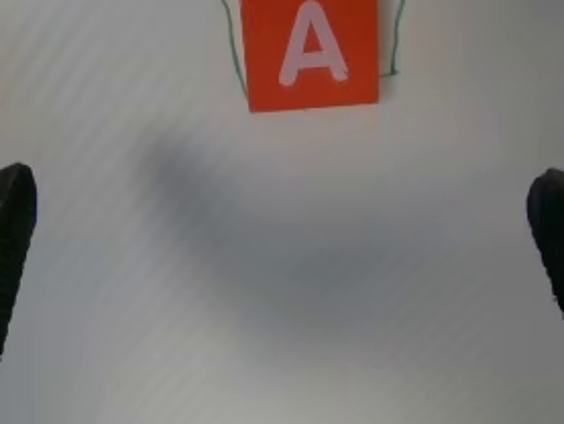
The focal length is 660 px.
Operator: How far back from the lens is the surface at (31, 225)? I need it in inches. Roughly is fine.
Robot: 5 in
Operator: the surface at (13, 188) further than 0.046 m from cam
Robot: yep
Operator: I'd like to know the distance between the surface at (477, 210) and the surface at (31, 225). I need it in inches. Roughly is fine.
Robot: 4 in
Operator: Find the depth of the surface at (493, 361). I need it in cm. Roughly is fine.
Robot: 19 cm
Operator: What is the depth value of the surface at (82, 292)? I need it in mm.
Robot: 184 mm
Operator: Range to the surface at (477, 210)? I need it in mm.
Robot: 177 mm
